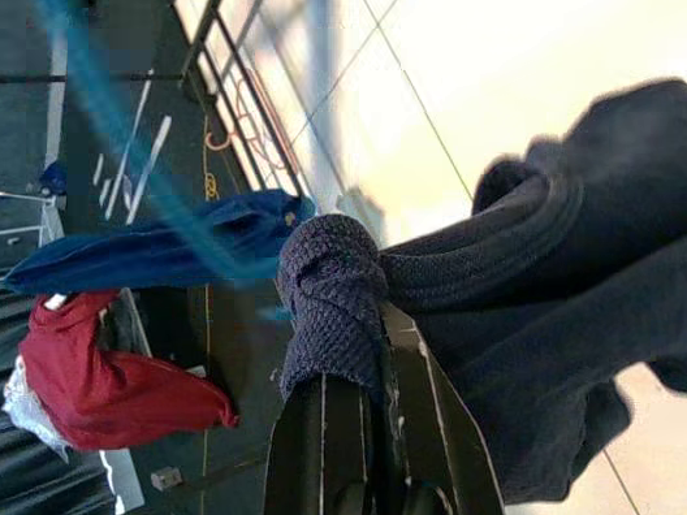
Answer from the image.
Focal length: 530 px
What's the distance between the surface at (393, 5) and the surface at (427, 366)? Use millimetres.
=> 1049
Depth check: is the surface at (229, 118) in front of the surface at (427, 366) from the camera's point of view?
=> no
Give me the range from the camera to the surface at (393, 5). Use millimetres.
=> 1002
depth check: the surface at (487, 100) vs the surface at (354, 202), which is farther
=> surface at (354, 202)
